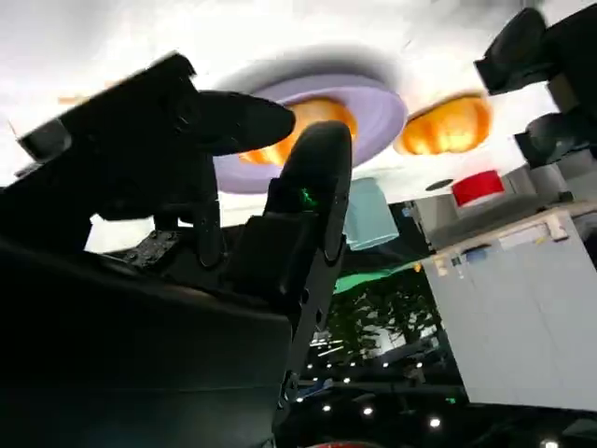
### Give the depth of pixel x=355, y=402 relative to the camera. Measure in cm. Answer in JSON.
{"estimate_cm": 474}

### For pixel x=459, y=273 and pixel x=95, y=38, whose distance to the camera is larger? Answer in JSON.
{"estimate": "pixel x=459, y=273"}

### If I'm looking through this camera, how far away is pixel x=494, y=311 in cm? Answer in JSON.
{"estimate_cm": 222}

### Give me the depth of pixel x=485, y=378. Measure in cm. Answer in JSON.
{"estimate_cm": 234}

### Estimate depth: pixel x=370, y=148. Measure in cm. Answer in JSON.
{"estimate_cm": 38}

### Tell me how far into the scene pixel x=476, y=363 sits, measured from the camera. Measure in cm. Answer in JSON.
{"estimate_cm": 238}

